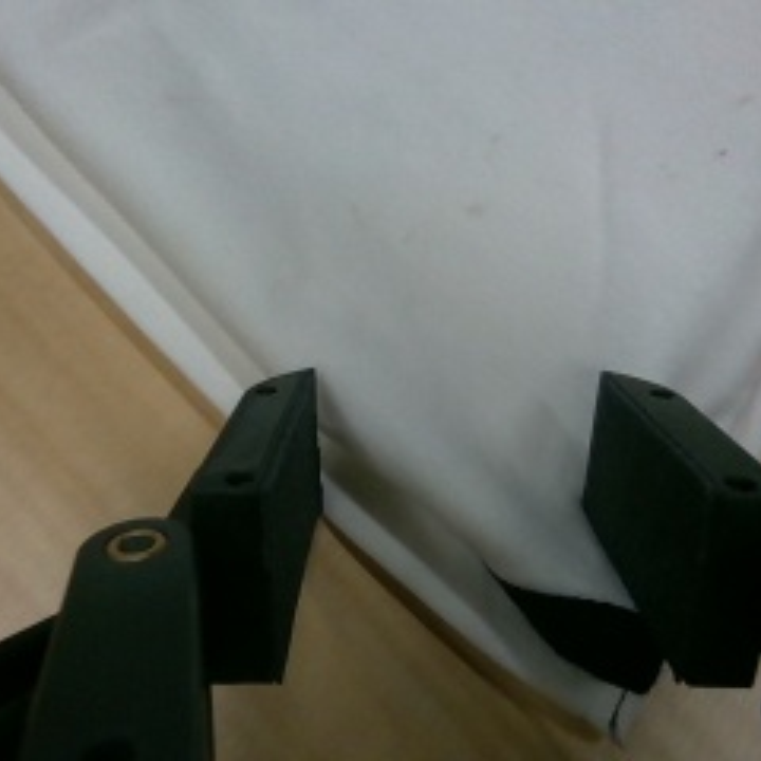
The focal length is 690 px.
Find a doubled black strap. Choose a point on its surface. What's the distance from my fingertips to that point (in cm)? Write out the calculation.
Where the fingertips would meet: at (445, 432), depth ≈ 11.2 cm
Doubled black strap: at (597, 632), depth ≈ 8.9 cm
Ahead = object depth - fingertip depth = 8.9 - 11.2 = -2.3 cm
Right of the fingertips ≈ 1.8 cm
Down from the fingertips ≈ 2.4 cm
Total distance = sqrt(ahead^2 + right^2 + down^2) = sqrt((-2.3)^2 + 1.8^2 + 2.4^2) = 3.8 cm
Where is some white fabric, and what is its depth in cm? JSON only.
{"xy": [464, 201], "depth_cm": 12.8}
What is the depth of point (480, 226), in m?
0.125
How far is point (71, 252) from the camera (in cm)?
12.9
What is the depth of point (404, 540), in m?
0.101
